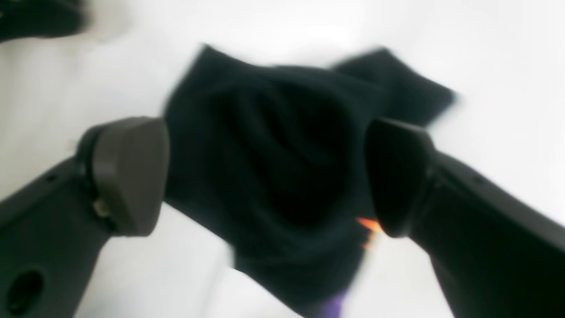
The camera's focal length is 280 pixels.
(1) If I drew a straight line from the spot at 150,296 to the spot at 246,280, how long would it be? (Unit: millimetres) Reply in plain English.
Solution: In the real scene, the spot at 150,296 and the spot at 246,280 are separated by 89 mm, point to point.
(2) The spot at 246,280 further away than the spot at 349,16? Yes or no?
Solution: no
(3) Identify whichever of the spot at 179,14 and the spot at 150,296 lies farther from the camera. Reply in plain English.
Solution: Comparing the spot at 150,296 and the spot at 179,14, the more distant object is the spot at 179,14.
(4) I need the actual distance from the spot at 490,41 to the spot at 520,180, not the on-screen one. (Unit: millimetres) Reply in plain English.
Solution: A straight line from the spot at 490,41 to the spot at 520,180 would be 139 mm long.
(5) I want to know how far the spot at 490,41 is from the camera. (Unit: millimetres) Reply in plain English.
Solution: The z-distance from the camera to the spot at 490,41 is 286 mm.
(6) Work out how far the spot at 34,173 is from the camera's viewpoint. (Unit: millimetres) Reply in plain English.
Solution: Measured from the camera, the spot at 34,173 is 285 mm away.
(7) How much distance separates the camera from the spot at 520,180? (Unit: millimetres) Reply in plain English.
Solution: The distance from the camera to the spot at 520,180 is 254 mm.
